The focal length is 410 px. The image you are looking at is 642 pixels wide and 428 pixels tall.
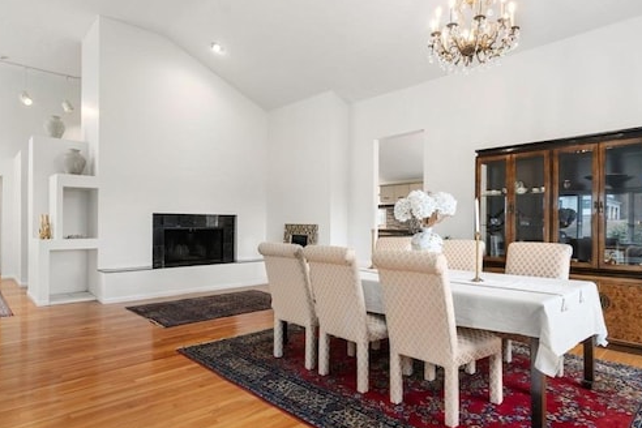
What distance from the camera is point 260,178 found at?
7498mm

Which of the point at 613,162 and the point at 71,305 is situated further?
the point at 71,305

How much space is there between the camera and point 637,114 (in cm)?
371

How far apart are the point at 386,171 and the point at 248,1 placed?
523 centimetres

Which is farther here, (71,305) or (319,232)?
(319,232)

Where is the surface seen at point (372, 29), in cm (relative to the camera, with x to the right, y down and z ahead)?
(61, -217, 489)

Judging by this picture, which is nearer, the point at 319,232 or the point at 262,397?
the point at 262,397

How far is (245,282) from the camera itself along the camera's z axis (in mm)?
6875

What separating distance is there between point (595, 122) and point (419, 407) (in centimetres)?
328

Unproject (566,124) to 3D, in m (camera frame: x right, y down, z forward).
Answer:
(2.48, -0.90, 4.14)

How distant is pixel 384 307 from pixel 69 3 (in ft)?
18.2

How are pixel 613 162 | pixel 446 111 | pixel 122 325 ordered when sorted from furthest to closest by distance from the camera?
pixel 446 111 > pixel 122 325 > pixel 613 162

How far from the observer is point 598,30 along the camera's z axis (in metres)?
3.94

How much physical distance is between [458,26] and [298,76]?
3.70 m

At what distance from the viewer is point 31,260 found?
584 cm

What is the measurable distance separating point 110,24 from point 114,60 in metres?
0.49

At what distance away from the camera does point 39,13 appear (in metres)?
5.51

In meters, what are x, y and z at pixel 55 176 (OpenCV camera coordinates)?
(-3.42, -0.48, 5.35)

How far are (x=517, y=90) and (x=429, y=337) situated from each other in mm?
3435

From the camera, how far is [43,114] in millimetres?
7865

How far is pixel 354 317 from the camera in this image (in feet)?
8.61

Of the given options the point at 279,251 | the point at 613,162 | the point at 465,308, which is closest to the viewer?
the point at 465,308

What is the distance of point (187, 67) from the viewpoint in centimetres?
653
